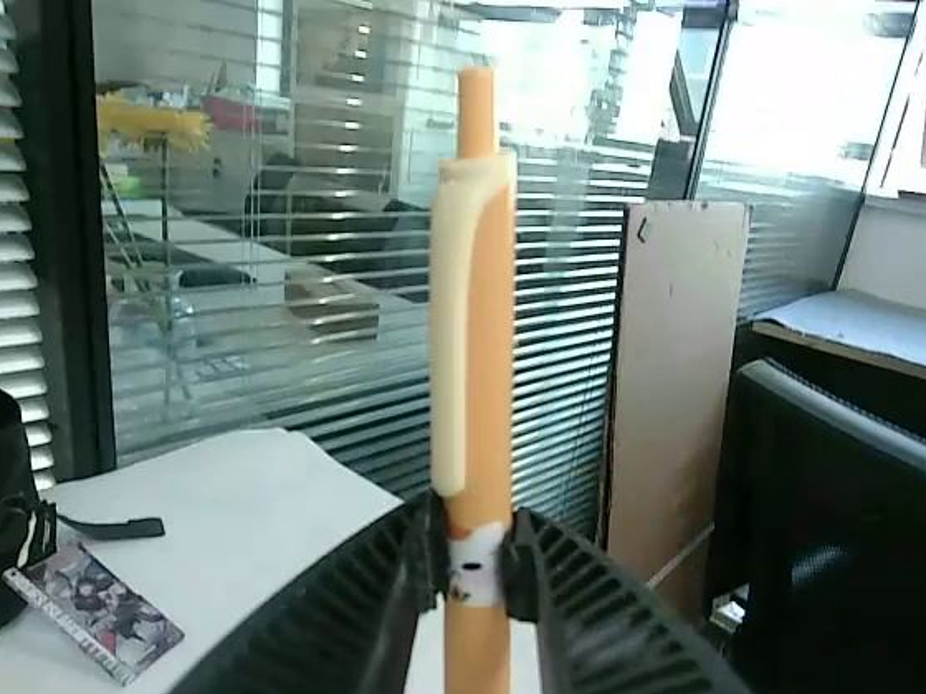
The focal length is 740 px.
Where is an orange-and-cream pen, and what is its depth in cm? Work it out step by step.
Position in the image: (477, 331)
Endpoints: (430, 429), (510, 430)
Size in the image = sqrt((510 - 430)^2 + (430 - 429)^2) = 80 px
Physical size: about 1.4 cm
Depth = focal length * physical size / size in the image = 740 * 1.4 / 80 = 12.9 cm
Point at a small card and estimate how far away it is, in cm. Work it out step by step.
Position in the image: (93, 607)
Endpoints: (45, 562), (153, 661)
Size in the image = sqrt((153 - 45)^2 + (661 - 562)^2) = 147 px
Physical size: about 9.1 cm
Depth = focal length * physical size / size in the image = 740 * 9.1 / 147 = 45.8 cm
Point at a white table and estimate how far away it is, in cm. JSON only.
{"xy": [245, 529], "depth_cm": 58.2}
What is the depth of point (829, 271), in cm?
157.8
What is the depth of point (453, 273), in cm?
11.8
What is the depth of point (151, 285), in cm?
63.3
